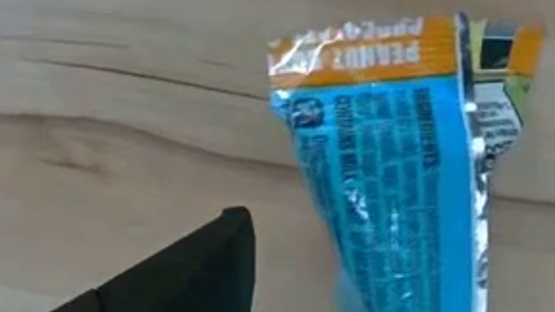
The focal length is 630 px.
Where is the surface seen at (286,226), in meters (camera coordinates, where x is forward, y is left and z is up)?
(0.129, -0.002, -0.014)

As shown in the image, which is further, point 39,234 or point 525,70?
point 39,234

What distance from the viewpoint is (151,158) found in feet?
0.422

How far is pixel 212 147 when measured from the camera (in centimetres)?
12.2

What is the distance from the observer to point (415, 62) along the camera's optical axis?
8.4cm

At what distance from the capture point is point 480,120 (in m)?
0.085

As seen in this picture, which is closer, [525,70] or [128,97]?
[525,70]

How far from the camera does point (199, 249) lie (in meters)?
0.089

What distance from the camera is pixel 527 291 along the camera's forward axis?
0.120 meters

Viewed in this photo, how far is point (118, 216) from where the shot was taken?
142 mm

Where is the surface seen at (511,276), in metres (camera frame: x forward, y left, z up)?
(0.119, -0.046, -0.024)

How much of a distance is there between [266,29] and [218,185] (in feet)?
0.122

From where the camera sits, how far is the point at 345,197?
0.292ft

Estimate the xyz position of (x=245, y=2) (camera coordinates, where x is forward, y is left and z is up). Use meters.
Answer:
(0.101, 0.005, 0.024)

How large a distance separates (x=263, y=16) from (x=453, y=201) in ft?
0.139

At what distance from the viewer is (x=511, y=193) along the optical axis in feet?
0.351

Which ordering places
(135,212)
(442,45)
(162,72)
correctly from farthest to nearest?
(135,212) → (162,72) → (442,45)

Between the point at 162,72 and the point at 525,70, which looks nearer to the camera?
the point at 525,70

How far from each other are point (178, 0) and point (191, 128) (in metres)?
0.025

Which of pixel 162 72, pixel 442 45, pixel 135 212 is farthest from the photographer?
pixel 135 212

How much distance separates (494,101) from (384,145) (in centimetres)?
1.9
